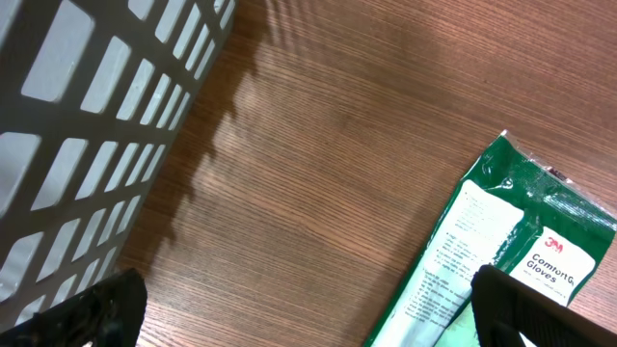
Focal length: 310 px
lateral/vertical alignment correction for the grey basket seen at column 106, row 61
0.066 m to the left; 0.061 m up
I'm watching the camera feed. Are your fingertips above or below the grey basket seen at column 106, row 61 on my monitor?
below
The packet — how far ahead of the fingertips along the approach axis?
roughly 0.131 m
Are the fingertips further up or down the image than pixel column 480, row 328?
up
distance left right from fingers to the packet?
0.167 m to the right
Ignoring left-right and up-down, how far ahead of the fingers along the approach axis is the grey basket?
roughly 0.037 m
